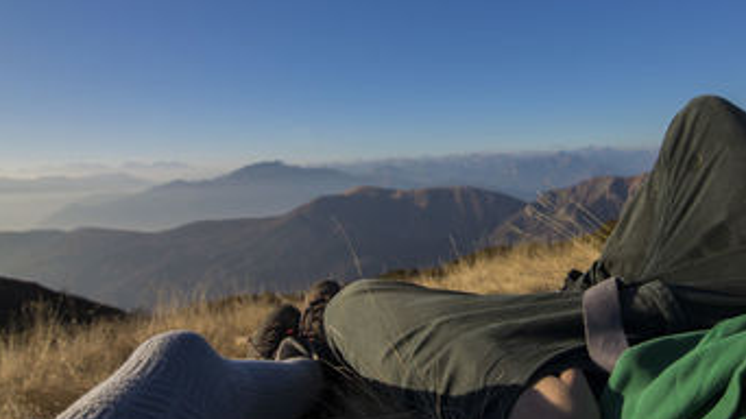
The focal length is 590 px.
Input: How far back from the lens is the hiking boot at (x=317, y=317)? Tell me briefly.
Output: I'd estimate 102.3 cm.
